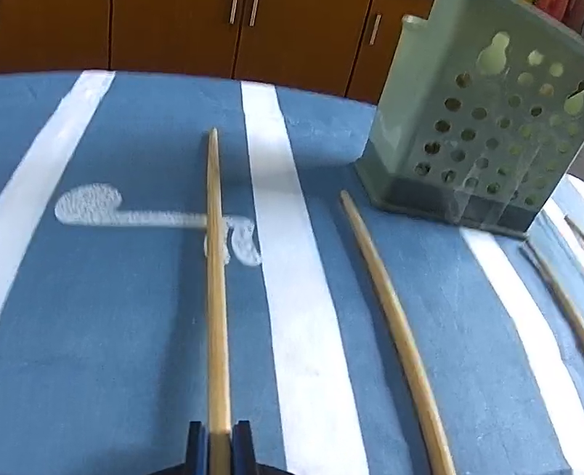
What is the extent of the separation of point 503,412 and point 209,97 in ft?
0.934

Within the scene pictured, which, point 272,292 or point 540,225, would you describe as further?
point 540,225

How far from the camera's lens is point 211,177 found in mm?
227

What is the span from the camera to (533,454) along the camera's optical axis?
0.499 ft

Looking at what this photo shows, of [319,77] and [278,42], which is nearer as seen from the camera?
[278,42]

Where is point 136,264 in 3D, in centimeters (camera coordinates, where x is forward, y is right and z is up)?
(17.7, -6.4, -1.0)

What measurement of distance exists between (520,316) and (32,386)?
0.767 feet

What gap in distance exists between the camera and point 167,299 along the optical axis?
166 millimetres

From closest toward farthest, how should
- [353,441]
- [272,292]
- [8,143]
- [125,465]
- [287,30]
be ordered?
[125,465] → [353,441] → [272,292] → [8,143] → [287,30]

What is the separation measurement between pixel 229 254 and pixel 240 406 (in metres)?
0.075

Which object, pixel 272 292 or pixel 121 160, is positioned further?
pixel 121 160

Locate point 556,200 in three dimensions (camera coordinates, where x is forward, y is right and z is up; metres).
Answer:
(0.384, 0.260, 0.048)

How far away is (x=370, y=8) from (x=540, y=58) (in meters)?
1.253

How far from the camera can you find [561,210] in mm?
367

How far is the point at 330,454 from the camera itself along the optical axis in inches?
5.22

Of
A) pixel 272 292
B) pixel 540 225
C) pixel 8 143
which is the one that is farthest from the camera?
pixel 540 225

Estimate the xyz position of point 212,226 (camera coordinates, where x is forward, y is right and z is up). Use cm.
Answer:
(19.4, -3.5, 0.5)

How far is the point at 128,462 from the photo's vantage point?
0.113 m

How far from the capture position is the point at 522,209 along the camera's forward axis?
27.5 cm

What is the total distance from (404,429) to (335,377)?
0.032 m

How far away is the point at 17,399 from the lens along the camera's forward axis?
11.6 cm

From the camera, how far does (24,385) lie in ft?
0.398
